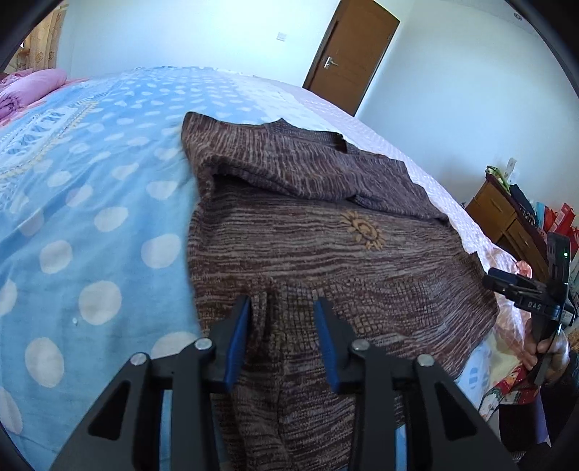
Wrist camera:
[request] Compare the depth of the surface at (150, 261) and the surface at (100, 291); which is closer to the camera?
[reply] The closer one is the surface at (100, 291).
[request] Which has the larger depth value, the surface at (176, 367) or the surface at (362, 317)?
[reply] The surface at (362, 317), it's more distant.
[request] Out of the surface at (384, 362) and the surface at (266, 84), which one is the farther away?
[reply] The surface at (266, 84) lies farther out.
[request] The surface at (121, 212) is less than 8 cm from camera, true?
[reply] No
